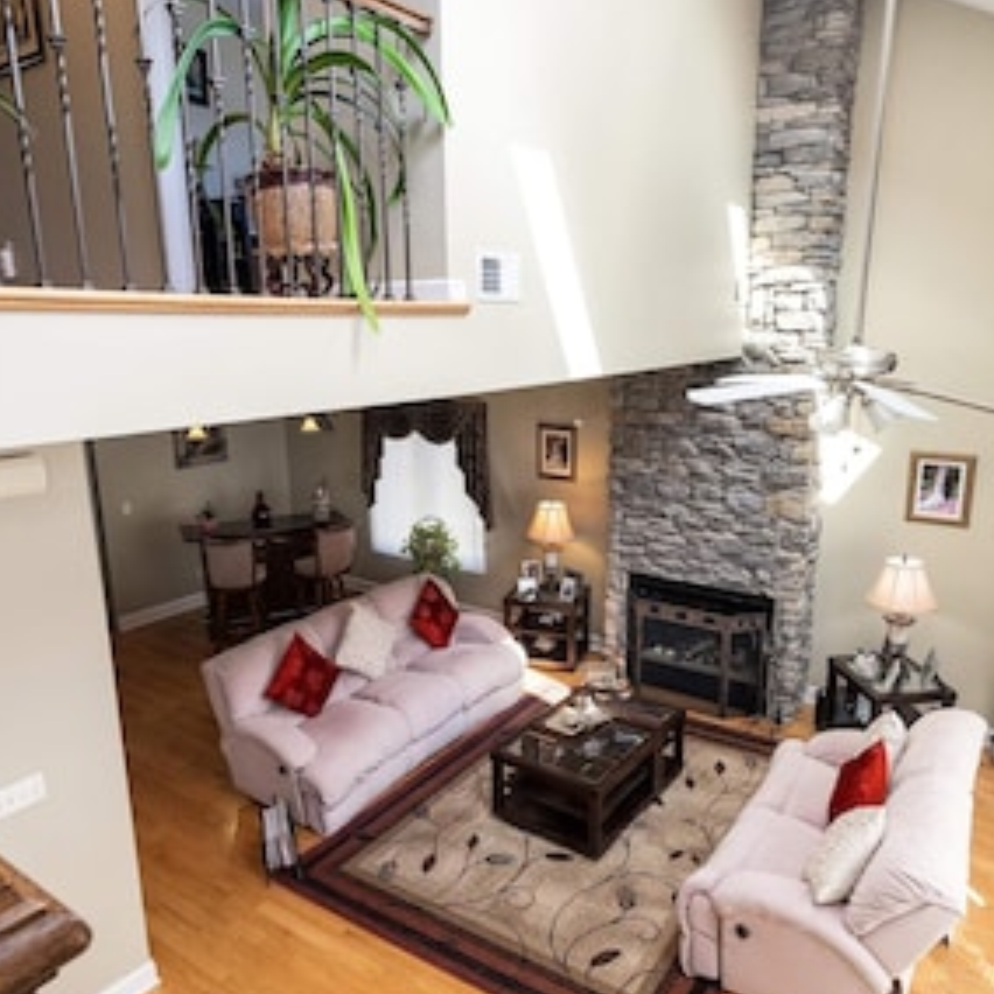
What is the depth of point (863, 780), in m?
3.86
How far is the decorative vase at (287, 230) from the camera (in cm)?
246.5
